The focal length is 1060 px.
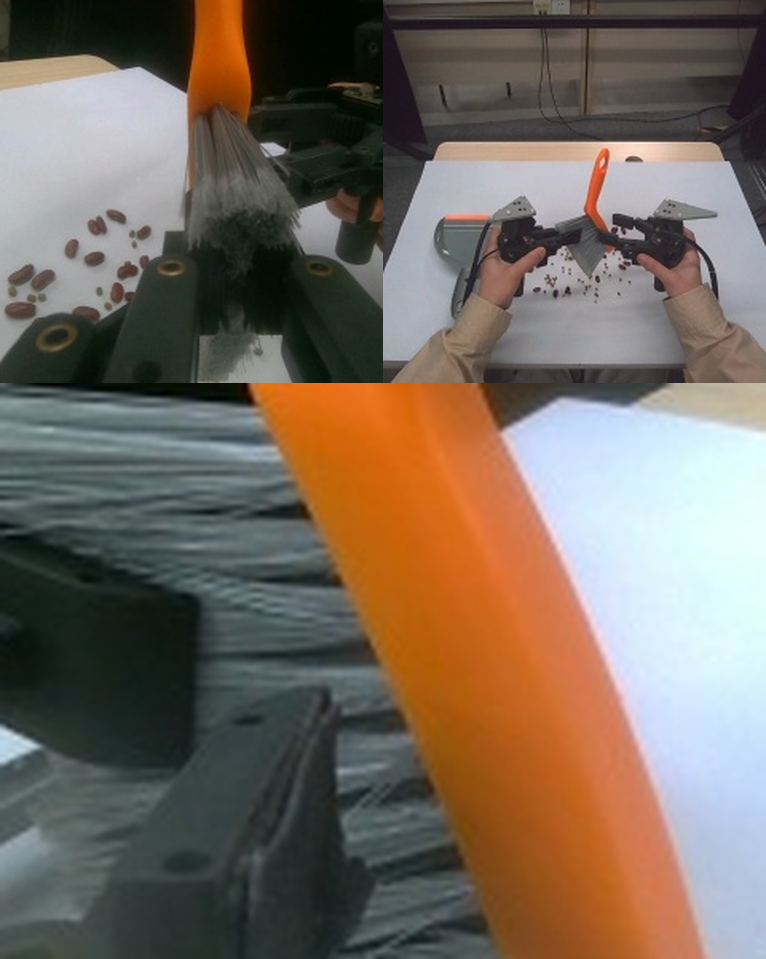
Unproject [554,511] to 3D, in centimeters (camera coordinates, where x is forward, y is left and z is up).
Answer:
(48.4, -7.9, 7.3)

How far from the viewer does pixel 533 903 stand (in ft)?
0.269

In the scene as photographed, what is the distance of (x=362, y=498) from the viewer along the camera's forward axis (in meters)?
0.082

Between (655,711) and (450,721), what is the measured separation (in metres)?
0.263

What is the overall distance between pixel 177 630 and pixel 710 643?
0.266 m

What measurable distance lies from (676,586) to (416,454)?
1.093ft

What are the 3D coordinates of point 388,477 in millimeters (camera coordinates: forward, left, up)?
(81, -1, 14)

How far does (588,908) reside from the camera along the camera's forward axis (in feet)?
0.264

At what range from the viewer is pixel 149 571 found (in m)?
0.131

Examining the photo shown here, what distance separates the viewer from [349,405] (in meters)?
0.081

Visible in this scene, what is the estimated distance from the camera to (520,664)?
0.080m

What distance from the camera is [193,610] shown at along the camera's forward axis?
120 mm

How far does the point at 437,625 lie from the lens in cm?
8.1

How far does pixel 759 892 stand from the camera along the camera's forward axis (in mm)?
252

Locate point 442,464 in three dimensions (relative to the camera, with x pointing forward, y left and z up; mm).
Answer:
(81, -5, 16)
